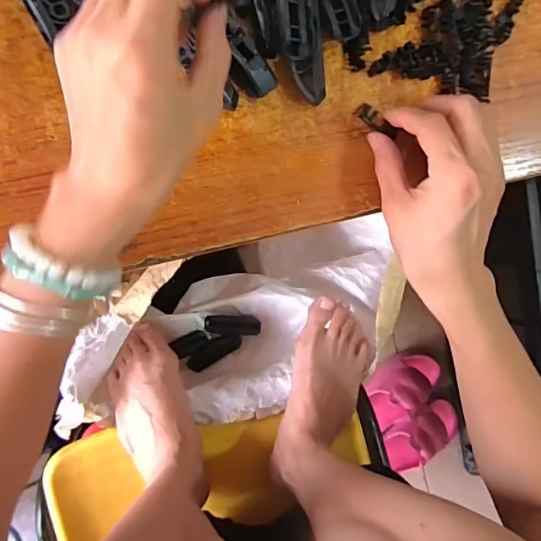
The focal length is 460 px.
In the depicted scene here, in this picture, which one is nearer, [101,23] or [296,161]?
[101,23]

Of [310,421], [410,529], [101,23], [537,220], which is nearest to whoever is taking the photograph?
[101,23]

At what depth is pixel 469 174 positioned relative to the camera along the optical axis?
254 millimetres

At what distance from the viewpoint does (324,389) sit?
0.478 m

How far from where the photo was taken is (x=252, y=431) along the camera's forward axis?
0.523 m

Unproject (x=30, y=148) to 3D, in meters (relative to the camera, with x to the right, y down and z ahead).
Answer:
(-0.151, -0.077, 0.288)

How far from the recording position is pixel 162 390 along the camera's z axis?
486mm

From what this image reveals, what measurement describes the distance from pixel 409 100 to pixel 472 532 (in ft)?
0.854

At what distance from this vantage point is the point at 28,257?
0.722 feet

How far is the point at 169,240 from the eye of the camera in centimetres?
30.1

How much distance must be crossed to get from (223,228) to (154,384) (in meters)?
0.252

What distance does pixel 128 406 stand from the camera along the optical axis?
494 millimetres

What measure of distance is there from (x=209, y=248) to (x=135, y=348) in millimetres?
259

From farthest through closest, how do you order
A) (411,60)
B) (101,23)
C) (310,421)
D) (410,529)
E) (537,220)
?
1. (537,220)
2. (310,421)
3. (411,60)
4. (410,529)
5. (101,23)

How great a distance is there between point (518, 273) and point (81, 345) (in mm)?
606

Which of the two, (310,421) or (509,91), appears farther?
(310,421)

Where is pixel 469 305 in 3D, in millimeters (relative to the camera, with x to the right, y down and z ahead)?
(123, 21, 288)

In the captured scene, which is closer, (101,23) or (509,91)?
(101,23)

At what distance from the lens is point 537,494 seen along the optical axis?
32.3cm

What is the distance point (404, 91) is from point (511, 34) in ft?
0.299

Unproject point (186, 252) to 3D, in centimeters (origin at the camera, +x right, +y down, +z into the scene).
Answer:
(-5.5, -1.2, 30.2)

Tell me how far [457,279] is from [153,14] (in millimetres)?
218

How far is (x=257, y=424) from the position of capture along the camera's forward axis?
0.525 m
